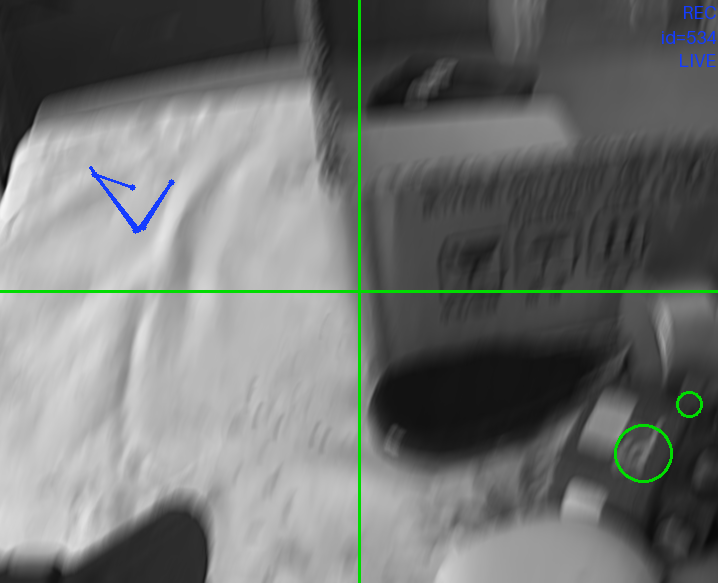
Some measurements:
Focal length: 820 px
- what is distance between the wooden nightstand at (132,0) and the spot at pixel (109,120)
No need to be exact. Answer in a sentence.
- The spot at pixel (109,120) lies at a distance from the wooden nightstand at (132,0) of about 72 centimeters.
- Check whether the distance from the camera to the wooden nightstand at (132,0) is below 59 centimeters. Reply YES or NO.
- NO.
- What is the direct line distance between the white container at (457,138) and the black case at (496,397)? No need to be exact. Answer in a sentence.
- From the white container at (457,138) to the black case at (496,397) it is 9 centimeters.
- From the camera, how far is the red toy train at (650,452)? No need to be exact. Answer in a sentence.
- The camera is separated from the red toy train at (650,452) by 21 centimeters.
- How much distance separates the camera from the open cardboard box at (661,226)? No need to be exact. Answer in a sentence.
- From where the picture was taken, the open cardboard box at (661,226) is about 25 centimeters away.
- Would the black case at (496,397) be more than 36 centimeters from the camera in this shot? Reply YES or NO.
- NO.
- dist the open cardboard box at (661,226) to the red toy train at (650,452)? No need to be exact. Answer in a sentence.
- Taking depth into account, the open cardboard box at (661,226) and the red toy train at (650,452) are 8 centimeters apart.
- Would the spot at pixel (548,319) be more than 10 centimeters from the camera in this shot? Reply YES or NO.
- YES.
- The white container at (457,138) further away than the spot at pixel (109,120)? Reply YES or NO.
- NO.
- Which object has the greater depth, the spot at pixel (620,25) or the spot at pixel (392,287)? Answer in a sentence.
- As for the spot at pixel (620,25) and the spot at pixel (392,287), the farther away is the spot at pixel (620,25).
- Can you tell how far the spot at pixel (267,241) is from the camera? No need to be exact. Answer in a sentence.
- The camera depth at the spot at pixel (267,241) is 34 centimeters.
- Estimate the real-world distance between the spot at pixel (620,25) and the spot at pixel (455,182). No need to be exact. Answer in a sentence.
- The spot at pixel (455,182) lies at a distance from the spot at pixel (620,25) of about 25 centimeters.
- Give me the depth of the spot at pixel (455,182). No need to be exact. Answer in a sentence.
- The spot at pixel (455,182) has a depth from the camera of 23 centimeters.
